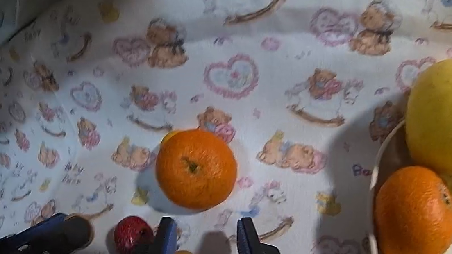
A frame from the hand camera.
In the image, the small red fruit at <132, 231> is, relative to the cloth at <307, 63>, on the left.
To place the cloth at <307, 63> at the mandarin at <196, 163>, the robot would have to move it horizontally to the left in the image.
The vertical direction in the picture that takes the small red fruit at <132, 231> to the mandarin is up.
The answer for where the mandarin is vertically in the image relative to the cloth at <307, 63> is down.
